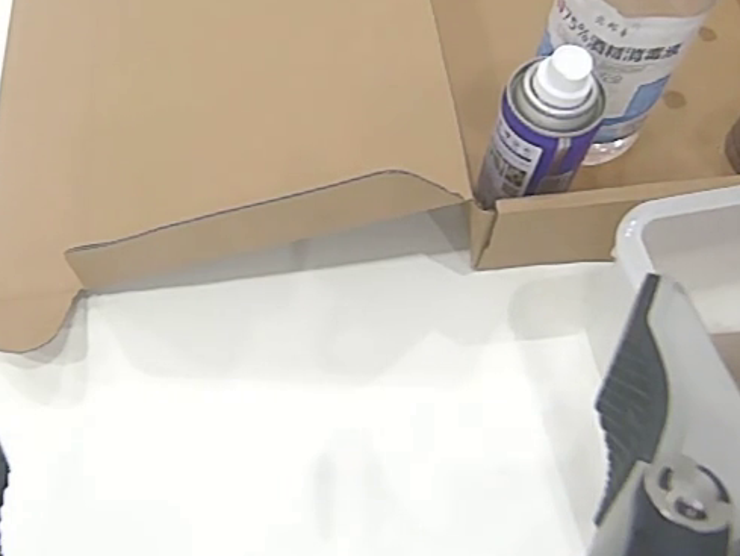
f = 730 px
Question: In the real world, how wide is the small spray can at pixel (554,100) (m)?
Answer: 0.040 meters

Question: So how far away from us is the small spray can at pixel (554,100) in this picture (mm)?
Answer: 303 millimeters

